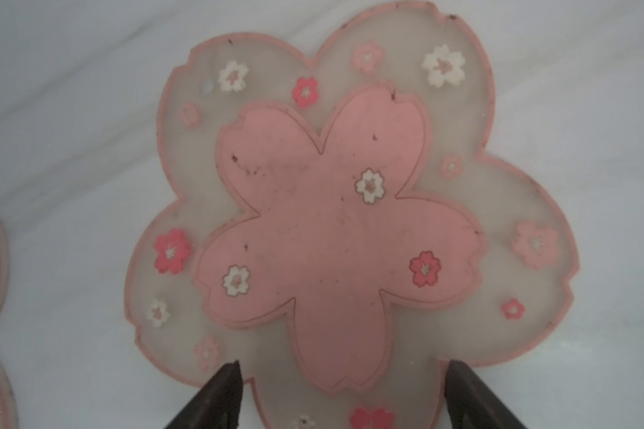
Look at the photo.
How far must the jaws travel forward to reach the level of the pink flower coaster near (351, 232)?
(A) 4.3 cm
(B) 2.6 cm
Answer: (B)
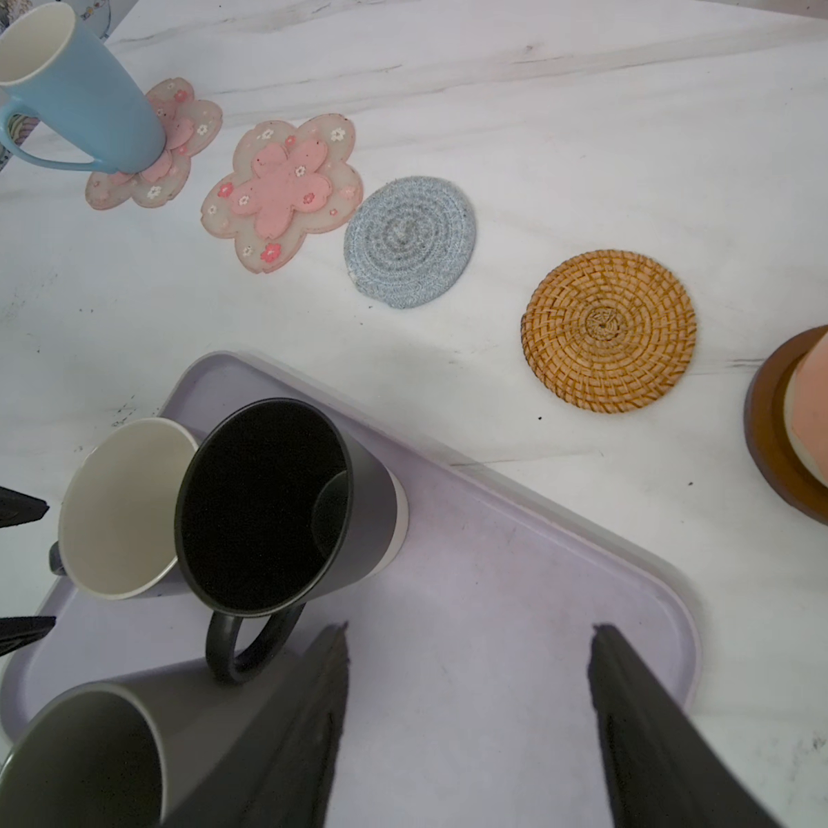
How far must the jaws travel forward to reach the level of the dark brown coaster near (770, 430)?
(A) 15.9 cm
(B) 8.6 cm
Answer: (A)
